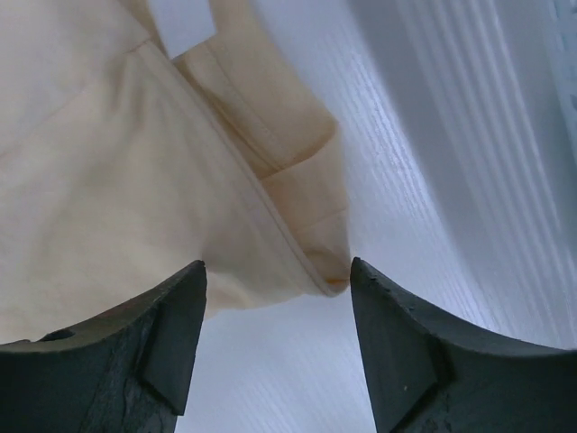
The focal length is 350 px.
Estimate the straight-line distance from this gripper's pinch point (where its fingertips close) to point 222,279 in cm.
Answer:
3.3

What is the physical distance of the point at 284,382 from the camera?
7.78 inches

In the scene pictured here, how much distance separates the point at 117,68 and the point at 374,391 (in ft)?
0.504

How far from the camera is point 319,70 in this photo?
0.141 meters

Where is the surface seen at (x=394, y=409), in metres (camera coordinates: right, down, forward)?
(0.028, 0.050, 0.093)

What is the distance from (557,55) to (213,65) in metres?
0.132

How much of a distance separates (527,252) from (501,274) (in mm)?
16

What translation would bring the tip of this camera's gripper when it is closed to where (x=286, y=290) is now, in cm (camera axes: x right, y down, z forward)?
(0.3, 1.3, 1.6)

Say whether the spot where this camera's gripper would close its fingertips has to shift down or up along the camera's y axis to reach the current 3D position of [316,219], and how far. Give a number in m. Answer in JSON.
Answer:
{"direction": "up", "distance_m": 0.020}

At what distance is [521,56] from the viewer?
5.35 inches

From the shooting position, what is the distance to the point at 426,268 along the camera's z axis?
0.561ft

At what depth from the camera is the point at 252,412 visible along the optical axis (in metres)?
0.207

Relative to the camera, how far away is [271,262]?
159 mm

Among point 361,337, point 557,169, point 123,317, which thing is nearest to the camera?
point 123,317

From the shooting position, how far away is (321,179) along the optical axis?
0.151m

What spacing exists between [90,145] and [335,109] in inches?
4.20

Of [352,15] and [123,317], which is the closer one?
[123,317]

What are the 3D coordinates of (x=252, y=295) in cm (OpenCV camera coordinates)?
(-1.7, 3.6, 16.8)

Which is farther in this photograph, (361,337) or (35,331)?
(35,331)

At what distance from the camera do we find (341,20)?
0.442ft

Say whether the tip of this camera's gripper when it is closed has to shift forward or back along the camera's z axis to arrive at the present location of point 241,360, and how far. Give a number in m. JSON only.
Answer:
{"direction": "forward", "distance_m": 0.044}

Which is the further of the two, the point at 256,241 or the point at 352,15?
the point at 256,241

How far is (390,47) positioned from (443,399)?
0.124 metres

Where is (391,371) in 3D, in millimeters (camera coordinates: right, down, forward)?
(28, 41, 95)

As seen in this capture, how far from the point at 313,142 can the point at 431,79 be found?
0.053 m

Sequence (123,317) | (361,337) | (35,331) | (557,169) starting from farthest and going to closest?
(35,331)
(557,169)
(361,337)
(123,317)

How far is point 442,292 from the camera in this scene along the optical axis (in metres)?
0.176
